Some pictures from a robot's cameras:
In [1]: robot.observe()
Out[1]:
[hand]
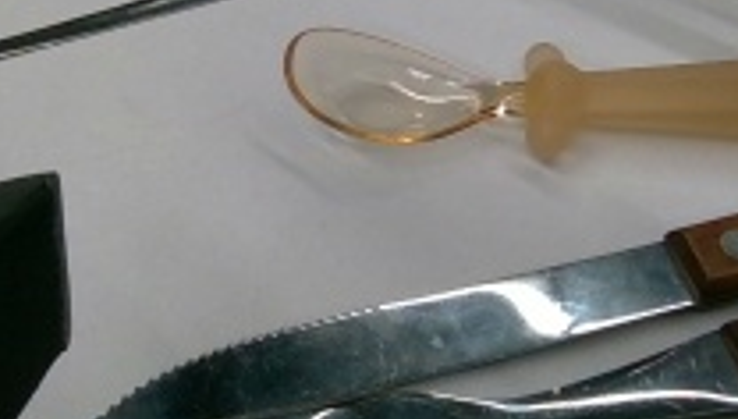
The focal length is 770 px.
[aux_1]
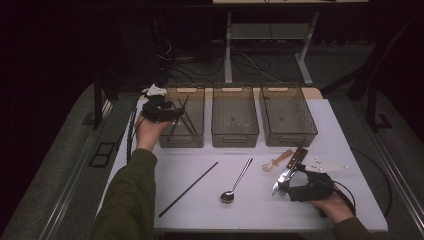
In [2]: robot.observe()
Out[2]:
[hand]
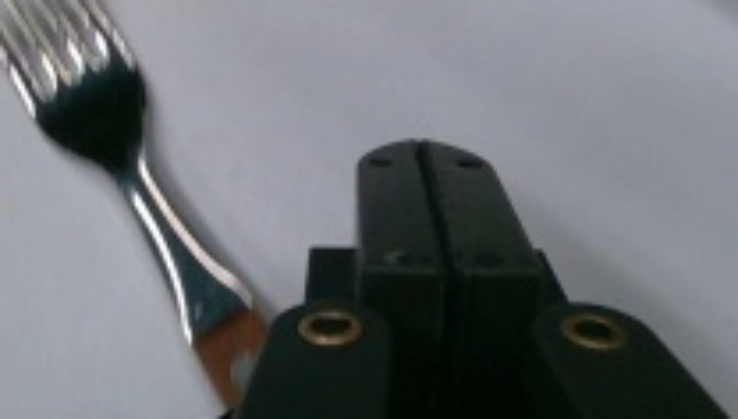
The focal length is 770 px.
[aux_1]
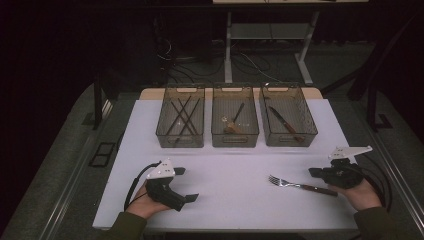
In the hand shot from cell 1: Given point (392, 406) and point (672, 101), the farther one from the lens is point (672, 101).
